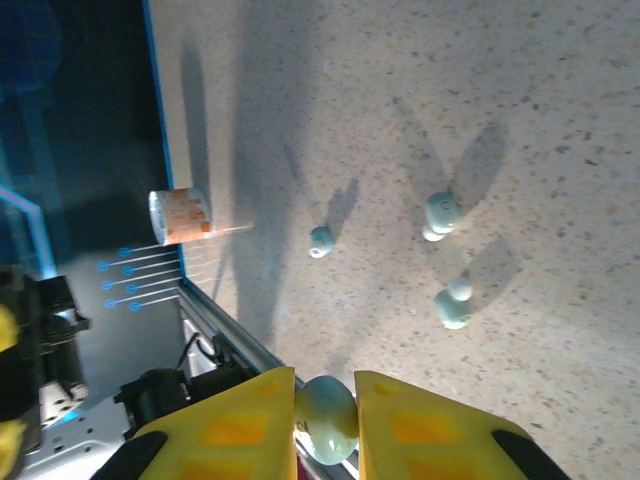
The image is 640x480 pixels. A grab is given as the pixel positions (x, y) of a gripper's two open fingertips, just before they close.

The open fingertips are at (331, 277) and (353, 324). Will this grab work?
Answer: No

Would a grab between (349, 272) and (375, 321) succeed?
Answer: No

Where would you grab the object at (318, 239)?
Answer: [[316, 218], [338, 261]]

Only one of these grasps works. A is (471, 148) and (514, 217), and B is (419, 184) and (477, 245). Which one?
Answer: B

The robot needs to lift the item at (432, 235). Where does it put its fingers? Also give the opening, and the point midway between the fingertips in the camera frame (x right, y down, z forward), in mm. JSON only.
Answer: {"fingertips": [[418, 202], [477, 234]], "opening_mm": 40, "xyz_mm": [66, -14, 206]}

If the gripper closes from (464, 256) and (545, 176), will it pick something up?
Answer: No

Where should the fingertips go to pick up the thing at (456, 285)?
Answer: [[429, 290], [491, 309]]

